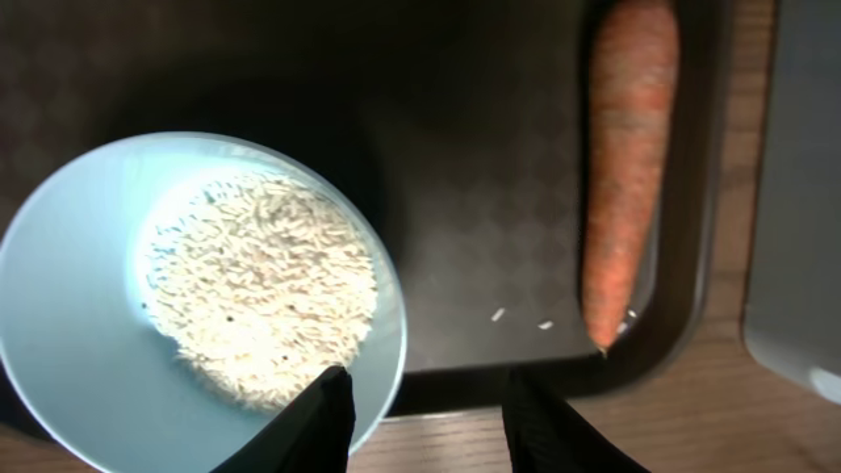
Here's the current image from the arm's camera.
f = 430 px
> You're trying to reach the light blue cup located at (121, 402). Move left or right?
left
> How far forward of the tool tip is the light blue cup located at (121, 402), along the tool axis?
3.6 centimetres
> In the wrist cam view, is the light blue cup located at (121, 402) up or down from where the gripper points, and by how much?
4.5 centimetres down
